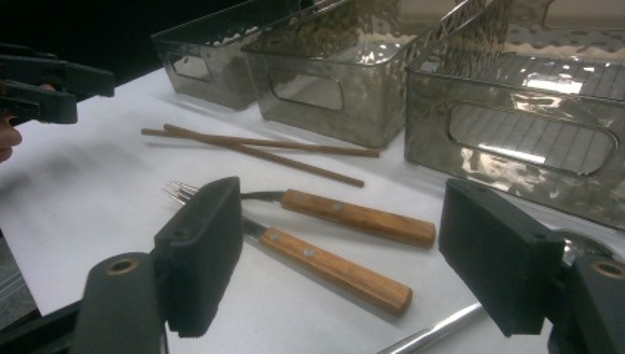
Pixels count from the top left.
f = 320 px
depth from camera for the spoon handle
approx. 6.1 in
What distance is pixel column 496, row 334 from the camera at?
approx. 6.0 in
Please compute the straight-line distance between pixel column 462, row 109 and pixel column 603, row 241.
approx. 4.3 in
